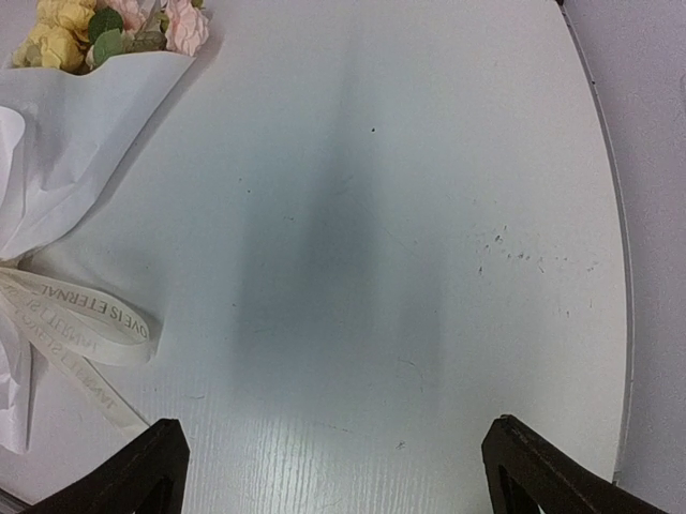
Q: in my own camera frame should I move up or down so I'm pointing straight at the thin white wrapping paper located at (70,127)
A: up
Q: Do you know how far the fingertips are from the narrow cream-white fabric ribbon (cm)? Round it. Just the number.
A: 25
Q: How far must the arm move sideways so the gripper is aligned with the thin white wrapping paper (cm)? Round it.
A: 21 left
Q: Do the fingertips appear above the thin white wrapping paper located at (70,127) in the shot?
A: no
